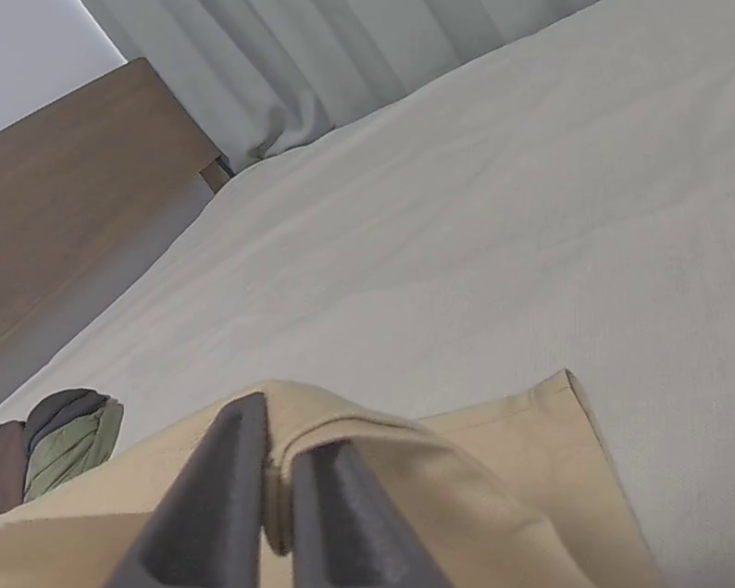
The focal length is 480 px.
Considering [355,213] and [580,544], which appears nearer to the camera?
[580,544]

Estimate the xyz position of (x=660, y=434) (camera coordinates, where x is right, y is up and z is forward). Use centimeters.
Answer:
(13.8, -7.2, 22.1)

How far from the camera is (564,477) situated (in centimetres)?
23.1

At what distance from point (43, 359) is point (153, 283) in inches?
12.40

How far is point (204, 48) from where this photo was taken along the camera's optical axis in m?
1.105

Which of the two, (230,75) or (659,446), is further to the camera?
(230,75)

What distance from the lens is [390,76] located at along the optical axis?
3.382ft

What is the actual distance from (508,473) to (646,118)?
0.349 m

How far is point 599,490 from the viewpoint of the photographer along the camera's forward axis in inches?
8.55

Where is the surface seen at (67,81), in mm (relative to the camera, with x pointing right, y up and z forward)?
(-826, 553, 1062)

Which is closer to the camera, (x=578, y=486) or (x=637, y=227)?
(x=578, y=486)

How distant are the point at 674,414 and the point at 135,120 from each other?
1.321 metres

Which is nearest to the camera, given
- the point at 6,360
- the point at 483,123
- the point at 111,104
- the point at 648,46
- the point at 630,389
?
the point at 630,389

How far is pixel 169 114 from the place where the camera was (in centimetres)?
123.5

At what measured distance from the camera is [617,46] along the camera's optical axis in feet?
1.841

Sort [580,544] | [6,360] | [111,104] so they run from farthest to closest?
1. [111,104]
2. [6,360]
3. [580,544]

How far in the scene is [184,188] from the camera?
1250mm

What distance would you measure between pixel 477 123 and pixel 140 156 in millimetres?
925

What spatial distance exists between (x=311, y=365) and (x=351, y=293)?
0.307 ft

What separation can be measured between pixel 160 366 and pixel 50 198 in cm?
67.0

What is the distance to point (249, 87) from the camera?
3.785 ft

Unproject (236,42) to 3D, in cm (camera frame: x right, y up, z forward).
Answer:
(-32.9, 64.0, 108.9)

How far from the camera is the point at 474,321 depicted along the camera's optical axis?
362 mm
